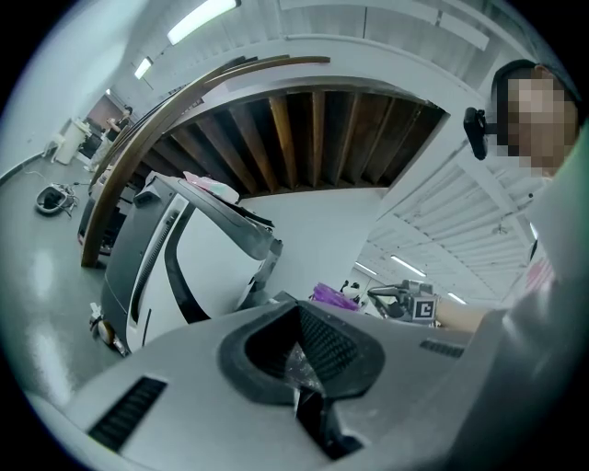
(1) Relative to the camera, is the point at (328,230) farther off than the point at (233,267)?
1: Yes 2: No
Solution: 1
(2) depth of the point at (278,271)
1: 1.61 m 2: 0.89 m 3: 2.90 m 4: 0.49 m
Solution: 1
(3) Tell me how far it is between the point at (233,267) and the point at (278,271).
1: 1.20 m 2: 2.32 m 3: 0.62 m 4: 4.47 m
Solution: 1
